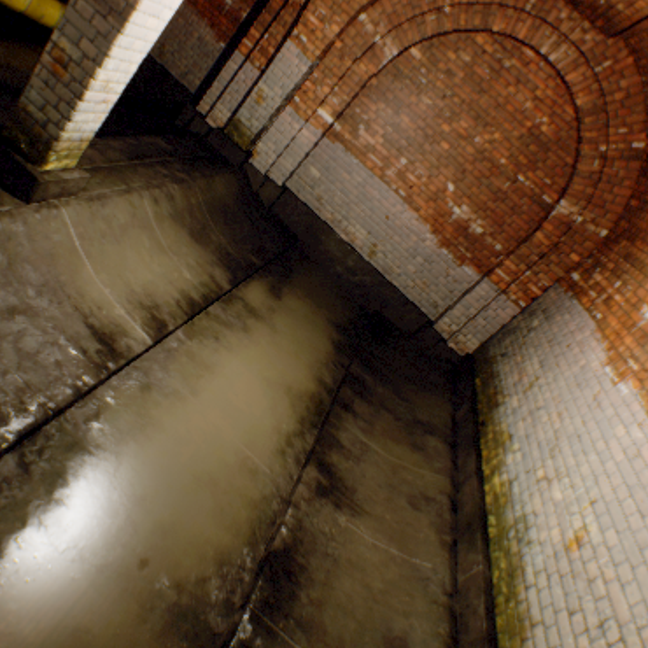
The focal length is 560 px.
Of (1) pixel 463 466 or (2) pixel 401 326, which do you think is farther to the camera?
(2) pixel 401 326

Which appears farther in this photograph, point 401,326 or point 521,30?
point 401,326

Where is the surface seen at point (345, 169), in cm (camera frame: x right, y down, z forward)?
(30, -240, 859)

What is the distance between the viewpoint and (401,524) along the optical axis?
4.96m

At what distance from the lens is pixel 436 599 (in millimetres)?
4298

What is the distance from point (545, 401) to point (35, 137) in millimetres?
5200

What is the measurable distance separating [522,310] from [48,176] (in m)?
6.65

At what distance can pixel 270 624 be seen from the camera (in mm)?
3472

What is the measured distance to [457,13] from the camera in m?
7.34

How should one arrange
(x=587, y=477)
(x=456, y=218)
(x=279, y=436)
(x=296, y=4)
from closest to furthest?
(x=587, y=477), (x=279, y=436), (x=296, y=4), (x=456, y=218)

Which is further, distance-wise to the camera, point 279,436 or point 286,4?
point 286,4

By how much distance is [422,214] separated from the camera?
8.58 meters

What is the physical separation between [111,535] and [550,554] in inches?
117

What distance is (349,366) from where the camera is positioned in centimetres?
695

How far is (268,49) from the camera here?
784 cm

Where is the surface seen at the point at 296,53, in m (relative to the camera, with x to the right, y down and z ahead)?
(-0.40, -3.75, 7.55)

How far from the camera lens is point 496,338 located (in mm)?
8408

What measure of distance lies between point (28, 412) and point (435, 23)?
275 inches

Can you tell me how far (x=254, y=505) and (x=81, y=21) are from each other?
12.0 ft

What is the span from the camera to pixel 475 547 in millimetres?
4742

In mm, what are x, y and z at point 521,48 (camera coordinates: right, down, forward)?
(2608, -3721, 7627)

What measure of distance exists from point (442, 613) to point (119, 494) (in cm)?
242

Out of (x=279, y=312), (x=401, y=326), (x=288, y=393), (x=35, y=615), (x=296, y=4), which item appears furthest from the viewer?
(x=401, y=326)
